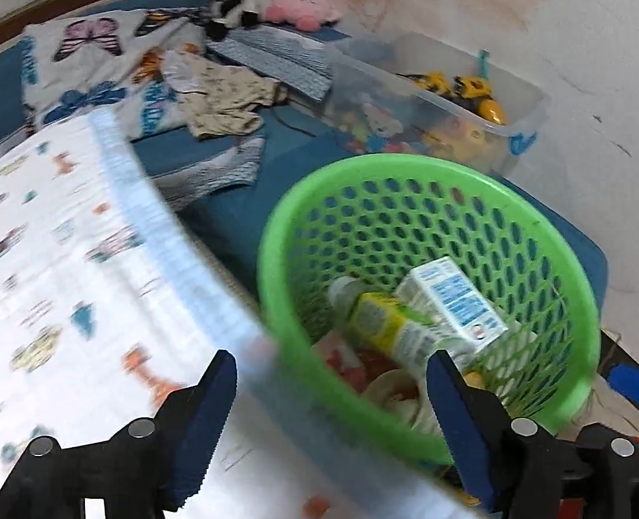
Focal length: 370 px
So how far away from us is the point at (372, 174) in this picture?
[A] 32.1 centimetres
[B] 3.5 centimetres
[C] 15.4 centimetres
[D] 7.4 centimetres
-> A
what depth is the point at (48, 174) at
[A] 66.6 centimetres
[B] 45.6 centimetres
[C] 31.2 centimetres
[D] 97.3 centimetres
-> C
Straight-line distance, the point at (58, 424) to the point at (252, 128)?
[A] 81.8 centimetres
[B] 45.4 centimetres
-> A
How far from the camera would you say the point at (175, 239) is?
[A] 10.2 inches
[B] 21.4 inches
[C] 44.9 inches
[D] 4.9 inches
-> A
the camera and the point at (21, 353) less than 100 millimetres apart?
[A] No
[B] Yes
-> A
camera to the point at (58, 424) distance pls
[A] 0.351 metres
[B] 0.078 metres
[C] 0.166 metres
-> C
